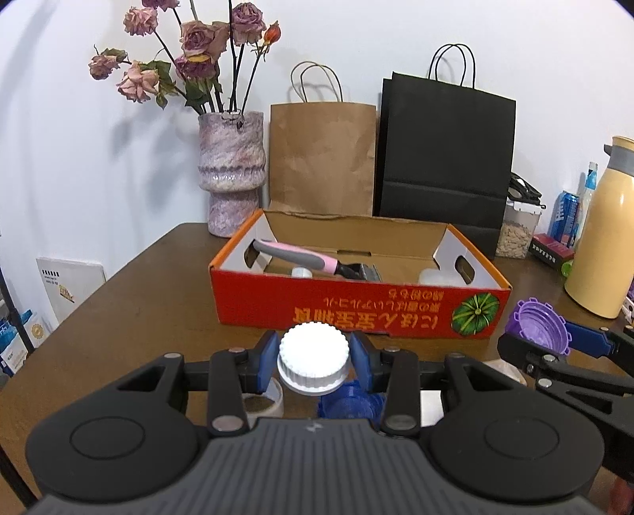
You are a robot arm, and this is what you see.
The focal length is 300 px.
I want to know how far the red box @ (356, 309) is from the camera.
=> It's 292 millimetres away.
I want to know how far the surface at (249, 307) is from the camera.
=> It's 301 millimetres away.
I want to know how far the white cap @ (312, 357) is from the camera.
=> It's 137 millimetres away.
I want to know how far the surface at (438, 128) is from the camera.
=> It's 443 millimetres away.
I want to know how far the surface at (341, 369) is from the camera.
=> It's 134 millimetres away.
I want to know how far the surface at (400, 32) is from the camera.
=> It's 449 millimetres away.
